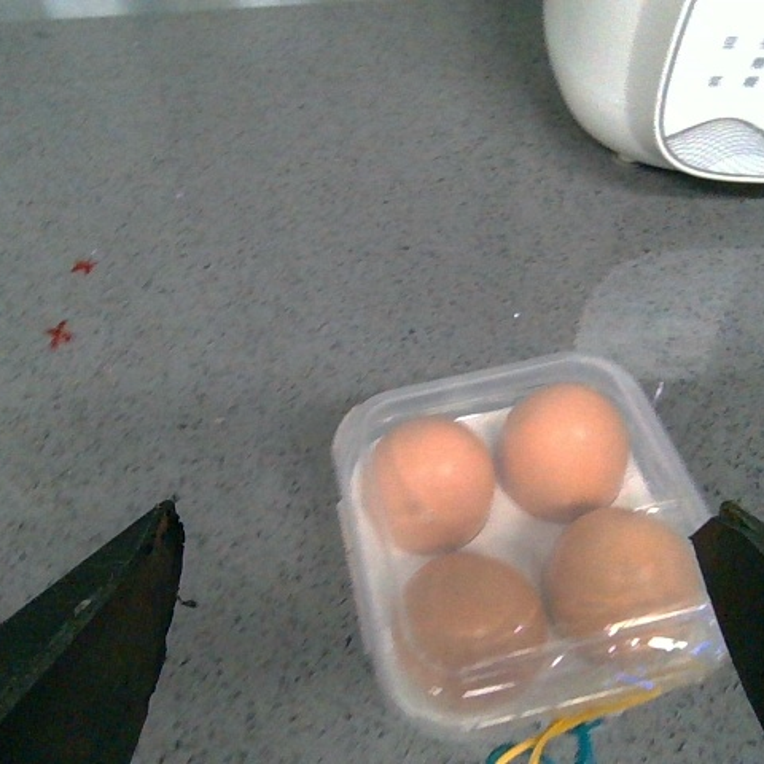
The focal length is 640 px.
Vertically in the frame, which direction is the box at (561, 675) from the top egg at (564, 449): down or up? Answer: Down
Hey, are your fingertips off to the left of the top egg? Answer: Yes
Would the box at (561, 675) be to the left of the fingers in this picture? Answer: No
